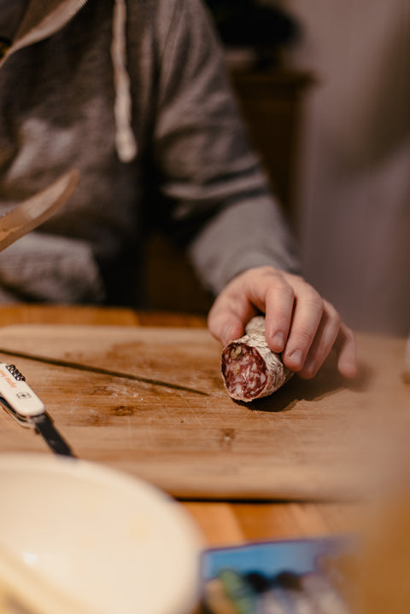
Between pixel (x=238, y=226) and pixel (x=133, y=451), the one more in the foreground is pixel (x=133, y=451).
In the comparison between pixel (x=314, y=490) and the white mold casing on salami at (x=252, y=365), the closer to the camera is pixel (x=314, y=490).
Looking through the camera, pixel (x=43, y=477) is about 41.9 centimeters away.
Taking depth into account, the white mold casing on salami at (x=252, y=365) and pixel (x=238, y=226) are 25.6 centimeters apart.
